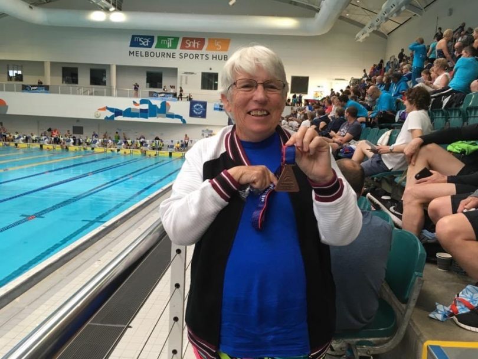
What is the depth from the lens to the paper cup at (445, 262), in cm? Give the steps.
Opposite edges: (444, 252), (444, 271)
True size across the view ≈ 9.7 cm
Size in pixels = 271 - 252 = 19 px
Focal length ≈ 380 px
Distance = focal length * true size / size in pixels = 380 * 9.7 / 19 = 194.0 cm
